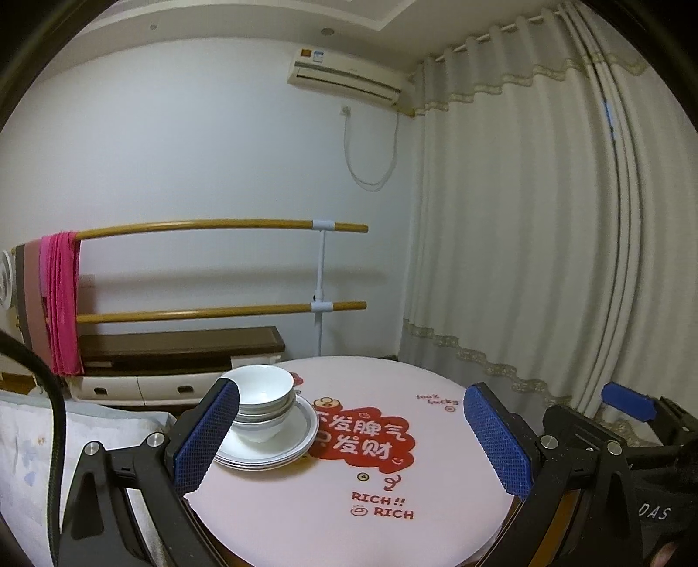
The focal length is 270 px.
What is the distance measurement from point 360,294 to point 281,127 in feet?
4.405

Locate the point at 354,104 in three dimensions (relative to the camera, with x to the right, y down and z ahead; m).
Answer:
(0.076, -1.499, 1.733)

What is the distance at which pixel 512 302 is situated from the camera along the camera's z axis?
1.312 metres

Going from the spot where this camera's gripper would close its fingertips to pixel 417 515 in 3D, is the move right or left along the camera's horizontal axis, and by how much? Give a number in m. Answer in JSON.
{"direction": "right", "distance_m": 0.114}

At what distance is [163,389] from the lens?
1.290m

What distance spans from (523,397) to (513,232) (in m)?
0.894

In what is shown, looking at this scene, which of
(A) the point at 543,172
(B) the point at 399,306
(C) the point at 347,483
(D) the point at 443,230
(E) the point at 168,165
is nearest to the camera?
(C) the point at 347,483

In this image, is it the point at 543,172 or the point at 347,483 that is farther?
the point at 543,172

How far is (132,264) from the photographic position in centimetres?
136.9

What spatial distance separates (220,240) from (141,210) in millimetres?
583

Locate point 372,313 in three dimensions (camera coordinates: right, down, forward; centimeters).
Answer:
(21.7, 8.6, 217.3)

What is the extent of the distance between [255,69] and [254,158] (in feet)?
2.339

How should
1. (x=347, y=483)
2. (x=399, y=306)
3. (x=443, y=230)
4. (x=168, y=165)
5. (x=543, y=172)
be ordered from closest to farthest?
(x=347, y=483), (x=543, y=172), (x=168, y=165), (x=443, y=230), (x=399, y=306)

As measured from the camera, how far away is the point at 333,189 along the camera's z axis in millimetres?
1848

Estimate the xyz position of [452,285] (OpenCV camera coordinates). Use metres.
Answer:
(0.725, -0.113, 1.781)

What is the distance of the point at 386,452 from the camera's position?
47.7 cm

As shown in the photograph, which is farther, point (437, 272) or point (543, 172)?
point (437, 272)

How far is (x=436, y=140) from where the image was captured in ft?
5.685

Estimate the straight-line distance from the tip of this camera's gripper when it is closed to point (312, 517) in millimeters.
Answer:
353

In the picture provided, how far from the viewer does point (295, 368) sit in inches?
30.49

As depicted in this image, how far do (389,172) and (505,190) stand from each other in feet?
3.221

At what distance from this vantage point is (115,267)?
4.330ft

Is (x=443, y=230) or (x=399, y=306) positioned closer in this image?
(x=443, y=230)

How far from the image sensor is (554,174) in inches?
37.06

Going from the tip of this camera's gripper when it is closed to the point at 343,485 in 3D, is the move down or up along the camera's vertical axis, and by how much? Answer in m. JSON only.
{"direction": "down", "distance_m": 0.271}

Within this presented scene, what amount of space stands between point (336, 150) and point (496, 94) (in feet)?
3.828

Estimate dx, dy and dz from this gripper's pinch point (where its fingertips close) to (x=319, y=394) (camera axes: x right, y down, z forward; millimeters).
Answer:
(-61, 191, 526)
